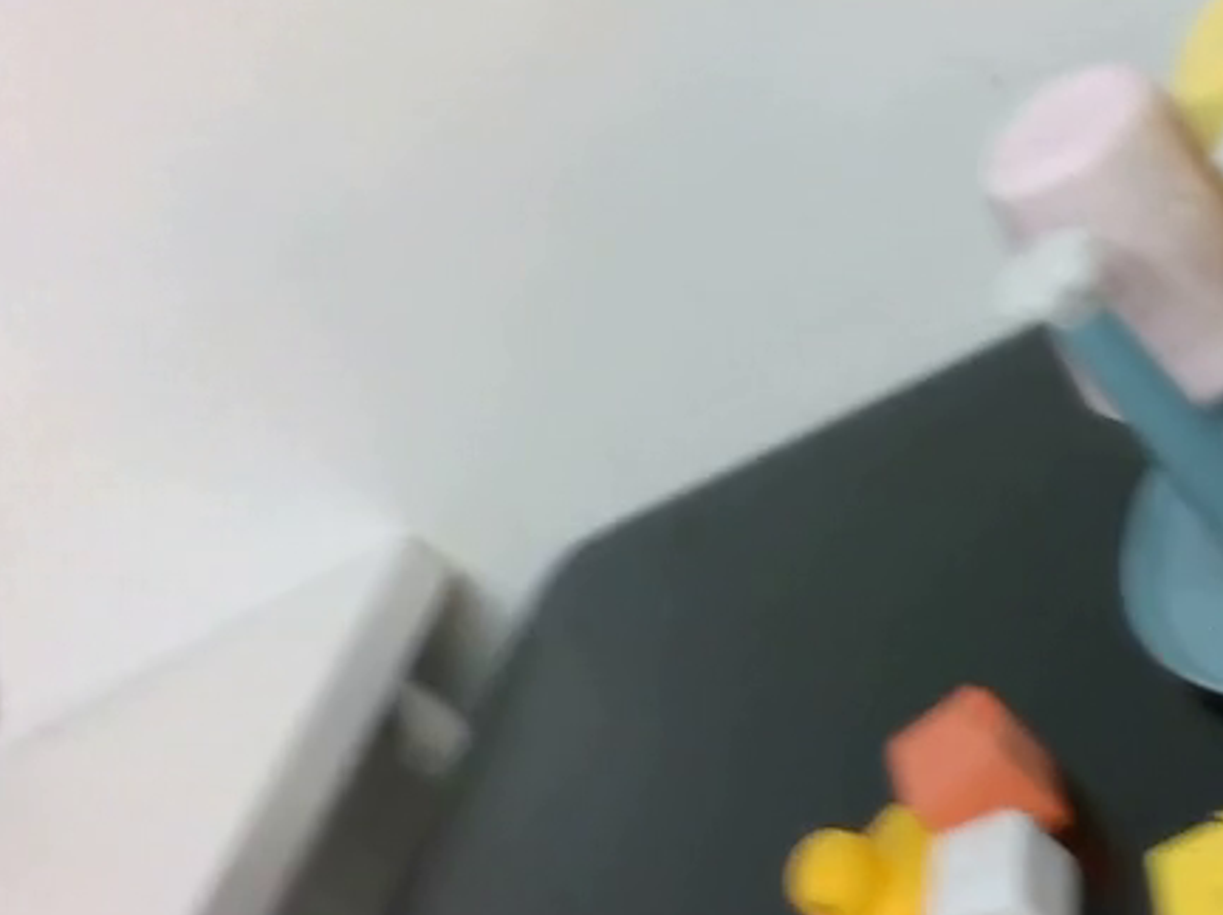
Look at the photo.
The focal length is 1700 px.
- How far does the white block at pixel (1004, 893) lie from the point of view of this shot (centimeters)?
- 46.5 centimeters
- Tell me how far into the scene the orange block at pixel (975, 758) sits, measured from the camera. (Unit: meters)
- 0.506 meters
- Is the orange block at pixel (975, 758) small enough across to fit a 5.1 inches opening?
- Yep
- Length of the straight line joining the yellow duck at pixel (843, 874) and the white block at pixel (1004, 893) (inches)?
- 2.9 inches
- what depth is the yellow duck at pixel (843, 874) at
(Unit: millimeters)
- 525 millimeters
